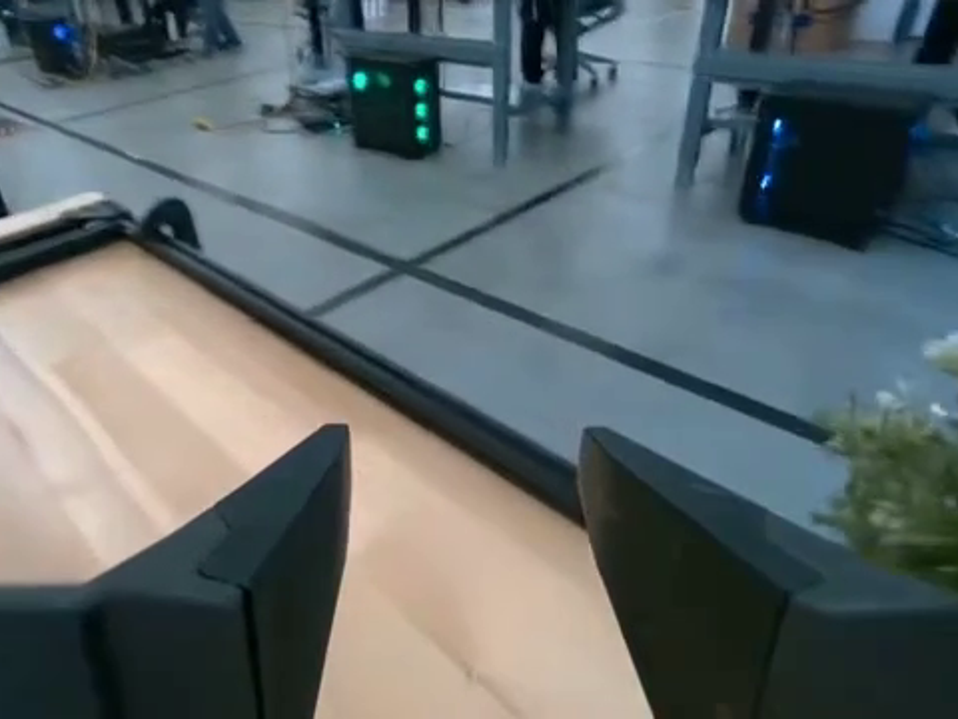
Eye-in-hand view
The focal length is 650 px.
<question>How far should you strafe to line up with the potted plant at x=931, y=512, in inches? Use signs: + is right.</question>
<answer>4.1</answer>
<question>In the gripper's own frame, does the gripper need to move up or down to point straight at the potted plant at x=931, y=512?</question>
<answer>down</answer>
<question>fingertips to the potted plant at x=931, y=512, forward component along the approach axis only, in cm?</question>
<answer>2.1</answer>
